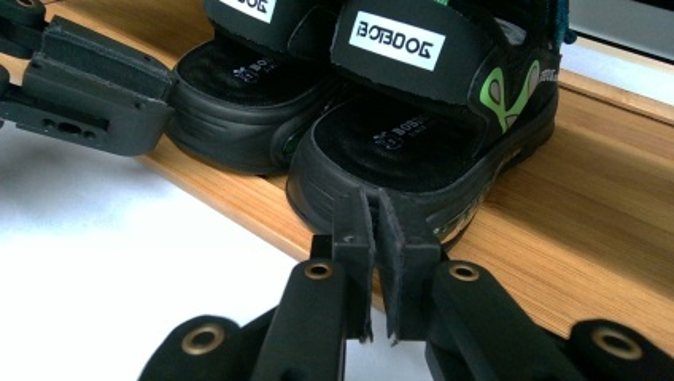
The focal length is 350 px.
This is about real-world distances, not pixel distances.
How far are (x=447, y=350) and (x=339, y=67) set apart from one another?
0.294 ft

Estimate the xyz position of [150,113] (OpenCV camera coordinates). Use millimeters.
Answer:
(-65, -27, 120)

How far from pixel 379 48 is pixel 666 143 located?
0.679ft

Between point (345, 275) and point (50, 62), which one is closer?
point (345, 275)

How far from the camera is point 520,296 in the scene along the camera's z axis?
0.427 ft

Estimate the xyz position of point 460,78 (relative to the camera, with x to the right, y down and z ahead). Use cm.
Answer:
(3.7, -3.3, 10.3)

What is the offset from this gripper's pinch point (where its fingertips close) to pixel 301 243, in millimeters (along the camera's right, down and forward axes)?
(-22, 14, 18)

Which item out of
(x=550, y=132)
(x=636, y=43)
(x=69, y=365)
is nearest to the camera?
(x=69, y=365)

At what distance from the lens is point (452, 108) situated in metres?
0.108

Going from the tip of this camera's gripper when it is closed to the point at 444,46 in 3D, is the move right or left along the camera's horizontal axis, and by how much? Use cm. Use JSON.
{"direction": "right", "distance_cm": 2.2}

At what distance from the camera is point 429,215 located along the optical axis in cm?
9.5

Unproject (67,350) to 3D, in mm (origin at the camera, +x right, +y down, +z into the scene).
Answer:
(-86, 51, 109)

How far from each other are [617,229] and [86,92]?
219 mm

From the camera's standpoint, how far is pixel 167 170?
0.492ft

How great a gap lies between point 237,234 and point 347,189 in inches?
2.57

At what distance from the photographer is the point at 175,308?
12.1 centimetres

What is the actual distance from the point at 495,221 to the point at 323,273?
4.48 inches

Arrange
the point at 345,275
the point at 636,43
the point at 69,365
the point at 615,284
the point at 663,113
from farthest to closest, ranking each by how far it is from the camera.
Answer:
the point at 636,43, the point at 663,113, the point at 615,284, the point at 69,365, the point at 345,275

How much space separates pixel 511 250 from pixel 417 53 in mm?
94

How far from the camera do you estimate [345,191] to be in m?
0.098

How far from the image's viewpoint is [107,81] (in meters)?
0.118

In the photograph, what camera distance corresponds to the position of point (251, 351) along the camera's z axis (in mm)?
55

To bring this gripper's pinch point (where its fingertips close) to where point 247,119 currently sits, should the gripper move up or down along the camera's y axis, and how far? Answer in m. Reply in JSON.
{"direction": "up", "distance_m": 0.034}

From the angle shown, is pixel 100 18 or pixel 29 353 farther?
pixel 100 18

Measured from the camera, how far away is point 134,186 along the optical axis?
154 millimetres

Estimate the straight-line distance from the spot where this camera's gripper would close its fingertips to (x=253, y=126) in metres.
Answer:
0.058
